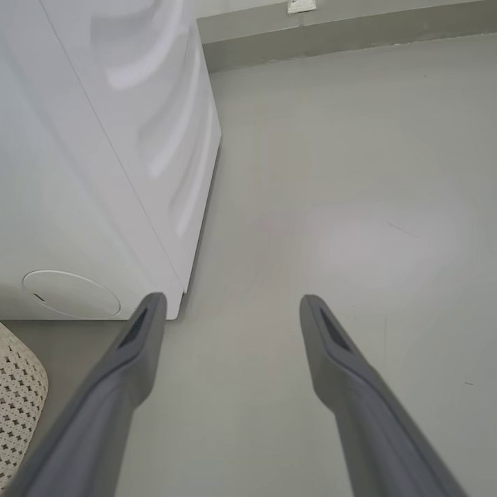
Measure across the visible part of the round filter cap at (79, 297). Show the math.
Actual size ~ 8.9 cm
Edge pixels: (24, 279), (119, 310)
Size in pixels = sqrt((119 - 24)**2 + (310 - 279)**2) = 100 px
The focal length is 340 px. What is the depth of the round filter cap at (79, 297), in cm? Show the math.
Distance = focal length * actual size / size in pixels = 340 * 8.9 / 100 = 30.3 cm
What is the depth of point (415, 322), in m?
0.295
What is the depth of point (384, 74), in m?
0.523
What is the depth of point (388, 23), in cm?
55.1
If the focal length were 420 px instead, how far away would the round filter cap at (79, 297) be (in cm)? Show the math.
Distance = focal length * actual size / size in pixels = 420 * 8.9 / 100 = 37.4 cm
